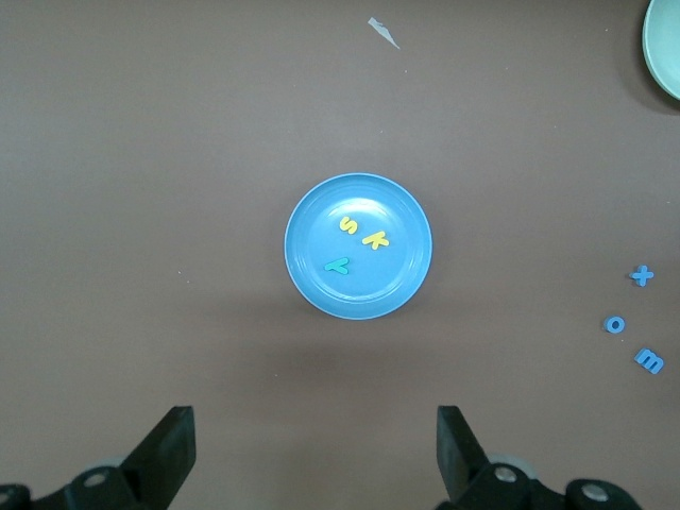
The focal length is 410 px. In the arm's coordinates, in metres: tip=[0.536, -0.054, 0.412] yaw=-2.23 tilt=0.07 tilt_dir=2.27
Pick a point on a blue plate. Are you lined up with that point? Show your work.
Blue plate: at (357, 244)
Spot straight below the gripper: (340, 259)
Error right in the image ~ 0.023 m
Error up in the image ~ 0.019 m
Image right, in the arm's axes = (cos(yaw), sin(yaw)) = (cos(-2.23), sin(-2.23)) = (-0.612, -0.790)
Image up, in the arm's axes = (-sin(yaw), cos(yaw)) = (0.790, -0.612)
Move = error right * image right + error up * image up = 0.023 * (-0.612, -0.790) + 0.019 * (0.790, -0.612) = (0.001, -0.030) m
Target = tip + move = (0.536, -0.054) + (0.001, -0.030) = (0.537, -0.084) m
Distance to move = sqrt(0.001**2 + (-0.030)**2) = 0.030 m
Lined up (within 0.02 m)? 0.030 >= 0.02, so no
